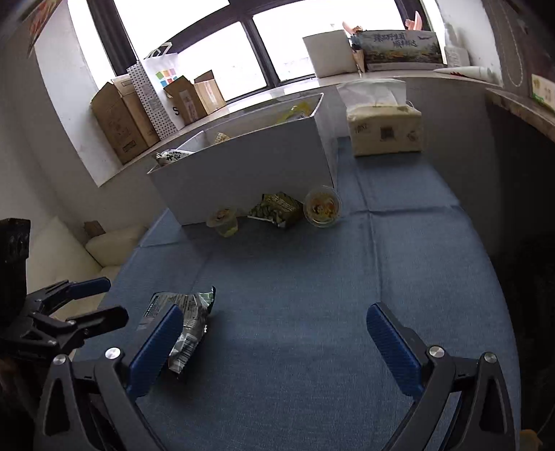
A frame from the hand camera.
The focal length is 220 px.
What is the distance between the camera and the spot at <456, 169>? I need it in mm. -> Approx. 431 mm
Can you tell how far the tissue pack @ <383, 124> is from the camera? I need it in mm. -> Approx. 319 mm
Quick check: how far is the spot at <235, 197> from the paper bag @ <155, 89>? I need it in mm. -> Approx. 784 mm
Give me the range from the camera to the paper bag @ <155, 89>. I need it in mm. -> Approx. 691 mm
